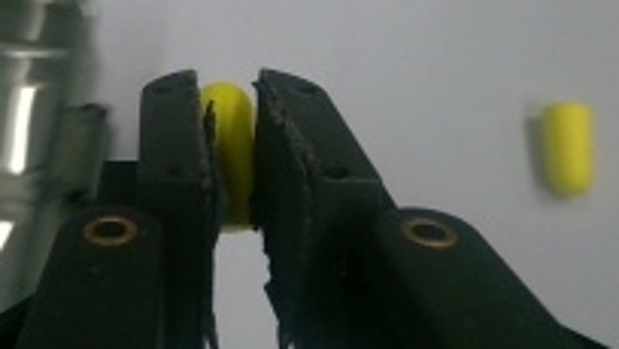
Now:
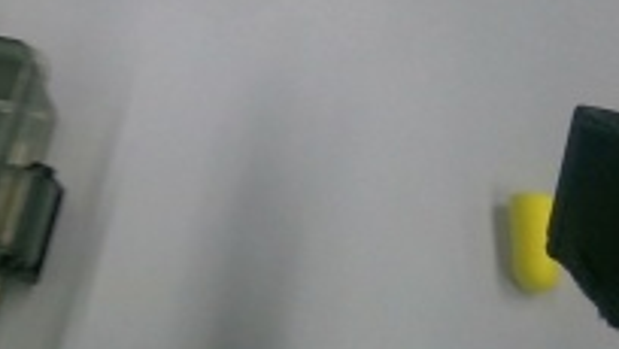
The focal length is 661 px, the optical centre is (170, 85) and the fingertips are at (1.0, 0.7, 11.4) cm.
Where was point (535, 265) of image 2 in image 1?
[572, 171]
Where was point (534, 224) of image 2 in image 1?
[569, 133]
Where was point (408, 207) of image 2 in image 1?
[445, 125]
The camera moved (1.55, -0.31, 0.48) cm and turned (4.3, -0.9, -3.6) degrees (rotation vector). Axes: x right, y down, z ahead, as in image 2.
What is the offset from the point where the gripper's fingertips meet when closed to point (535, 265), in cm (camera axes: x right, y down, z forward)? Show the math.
Match in image 1: (572, 171)
Lens distortion: small
With the camera's turn undone = (572, 171) rotated by (-4.3, 0.9, 3.6) degrees = (584, 249)
Disparity in x = 584 - 535 = 49 px
Pixels from centre = 584 - 170 = 414 px
Depth = (focal length * move right - pixels from centre * move ahead) / disparity = (661 * 1.55 - 414 * 0.48) / 49 = (1024.55 - 198.72) / 49 = 825.83 / 49 = 16.9 cm
Right of the camera = (x - centre x) * depth / focal length = (535 - 170) * 16.9 / 661 = 9.3 cm
Down from the camera = (y - centre y) * depth / focal length = (265 - 85) * 16.9 / 661 = 4.6 cm
From the fingertips = (right, down, depth) - fingertips = (9.3, 4.6, 16.9) - (1.0, 0.7, 11.4) = (8.3, 3.9, 5.5) cm
Would closing now pinch that exact spot? no
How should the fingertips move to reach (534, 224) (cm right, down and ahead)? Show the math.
Match in image 1: (569, 133)
Lens distortion: small
With the camera's turn undone = (569, 133) rotated by (-4.3, 0.9, 3.6) degrees = (582, 210)
Disparity in x = 582 - 534 = 48 px
Pixels from centre = 582 - 170 = 412 px
Depth = (focal length * move right - pixels from centre * move ahead) / disparity = (661 * 1.55 - 412 * 0.48) / 48 = (1024.55 - 197.76) / 48 = 826.79 / 48 = 17.2 cm
Right of the camera = (x - centre x) * depth / focal length = (534 - 170) * 17.2 / 661 = 9.5 cm
Down from the camera = (y - centre y) * depth / focal length = (224 - 85) * 17.2 / 661 = 3.6 cm
From the fingertips = (right, down, depth) - fingertips = (9.5, 3.6, 17.2) - (1.0, 0.7, 11.4) = (8.5, 2.9, 5.8) cm
Would closing now pinch that exact spot? no
